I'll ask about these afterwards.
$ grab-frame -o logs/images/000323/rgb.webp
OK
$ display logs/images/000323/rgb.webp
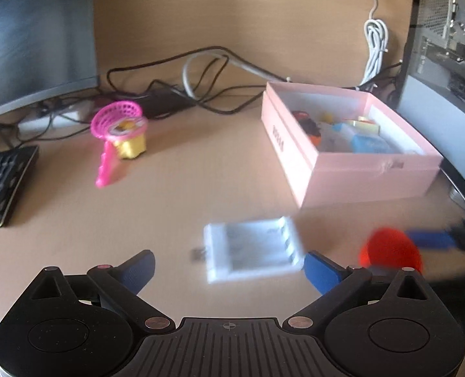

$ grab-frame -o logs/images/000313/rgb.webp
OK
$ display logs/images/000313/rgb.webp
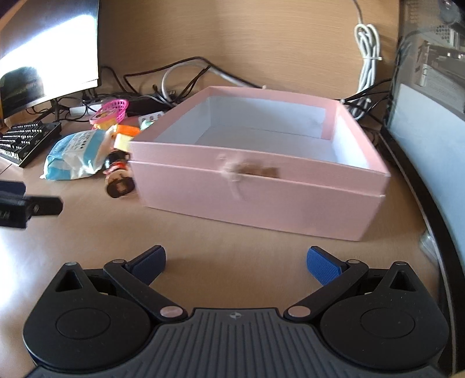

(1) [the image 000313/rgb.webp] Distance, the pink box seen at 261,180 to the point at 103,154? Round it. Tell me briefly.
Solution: Close to 20 centimetres.
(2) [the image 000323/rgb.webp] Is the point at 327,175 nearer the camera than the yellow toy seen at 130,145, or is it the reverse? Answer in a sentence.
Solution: I'd say the point at 327,175.
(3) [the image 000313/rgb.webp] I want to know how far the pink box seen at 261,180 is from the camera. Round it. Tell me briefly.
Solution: About 15 centimetres.
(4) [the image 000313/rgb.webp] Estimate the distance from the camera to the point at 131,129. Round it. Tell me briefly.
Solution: 26 centimetres or so.
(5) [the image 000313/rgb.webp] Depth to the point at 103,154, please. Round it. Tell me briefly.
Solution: Around 23 centimetres.
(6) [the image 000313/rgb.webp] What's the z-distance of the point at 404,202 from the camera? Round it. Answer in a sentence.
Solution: The point at 404,202 sits about 20 centimetres away.
